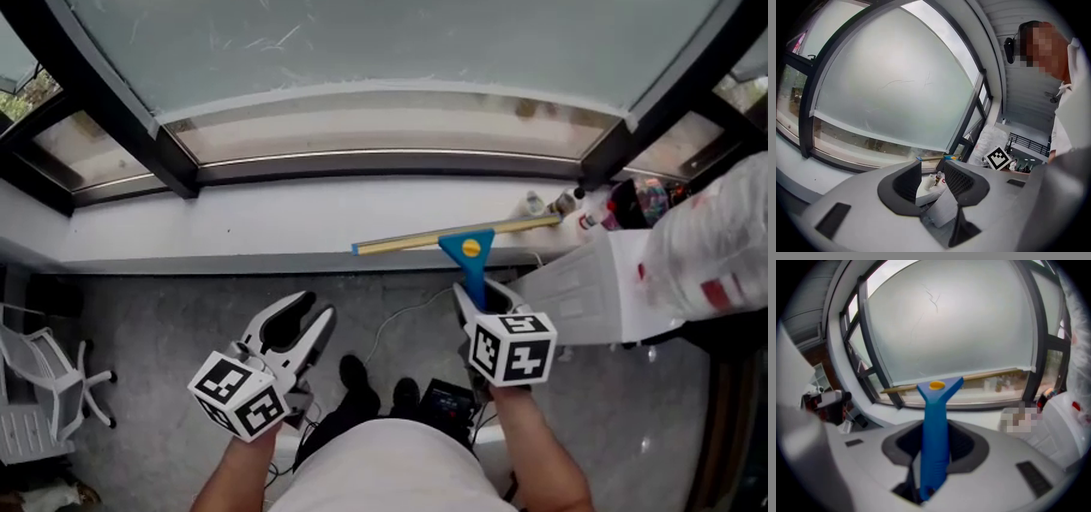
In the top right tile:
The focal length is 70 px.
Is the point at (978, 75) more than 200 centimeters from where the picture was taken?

no

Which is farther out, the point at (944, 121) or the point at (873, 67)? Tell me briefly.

Farther: the point at (944, 121)

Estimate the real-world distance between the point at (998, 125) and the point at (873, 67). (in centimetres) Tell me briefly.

approx 235.5 centimeters

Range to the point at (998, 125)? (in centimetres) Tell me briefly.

About 146.5 centimeters from the camera.

